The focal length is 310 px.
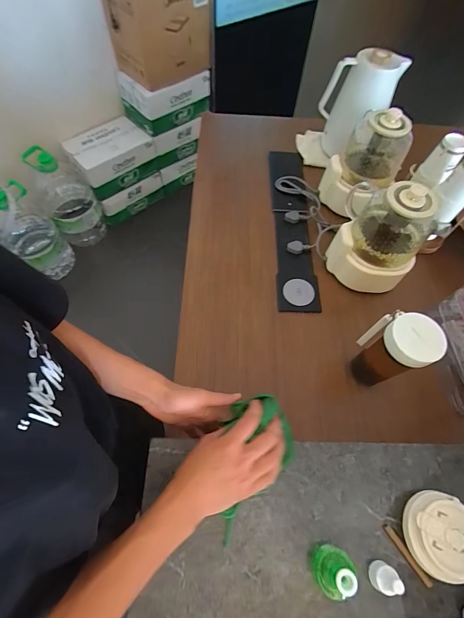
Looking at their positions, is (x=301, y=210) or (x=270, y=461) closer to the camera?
(x=270, y=461)

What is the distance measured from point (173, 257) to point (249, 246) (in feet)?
3.120

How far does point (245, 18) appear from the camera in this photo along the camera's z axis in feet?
4.380

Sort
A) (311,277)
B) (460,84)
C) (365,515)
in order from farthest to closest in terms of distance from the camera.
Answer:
(460,84) → (311,277) → (365,515)

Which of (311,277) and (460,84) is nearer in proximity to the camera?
(311,277)

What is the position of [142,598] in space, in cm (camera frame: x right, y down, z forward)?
(-10.0, 32.3, 34.1)

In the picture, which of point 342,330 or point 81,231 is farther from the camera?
point 81,231

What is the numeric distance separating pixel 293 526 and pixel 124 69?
1.703m

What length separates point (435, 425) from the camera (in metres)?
0.633

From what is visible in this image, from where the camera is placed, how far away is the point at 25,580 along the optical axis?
221 millimetres

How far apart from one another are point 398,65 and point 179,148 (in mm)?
1120

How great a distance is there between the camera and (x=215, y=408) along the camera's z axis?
429 millimetres

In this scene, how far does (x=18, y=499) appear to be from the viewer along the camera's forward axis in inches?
7.52

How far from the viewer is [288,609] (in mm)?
343

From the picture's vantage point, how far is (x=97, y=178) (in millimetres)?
1440

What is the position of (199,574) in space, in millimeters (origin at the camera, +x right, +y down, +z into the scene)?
(-37, 307, 354)

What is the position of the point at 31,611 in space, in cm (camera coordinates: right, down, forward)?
(-15.7, 23.7, 24.0)

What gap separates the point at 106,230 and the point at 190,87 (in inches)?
31.52

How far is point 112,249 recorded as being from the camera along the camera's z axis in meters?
1.643

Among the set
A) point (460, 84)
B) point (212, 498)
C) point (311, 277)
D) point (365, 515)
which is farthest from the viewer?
point (460, 84)

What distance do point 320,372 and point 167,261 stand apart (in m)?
1.172

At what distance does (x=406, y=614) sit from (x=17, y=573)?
0.404 m

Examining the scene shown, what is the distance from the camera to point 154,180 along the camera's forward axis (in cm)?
161.9
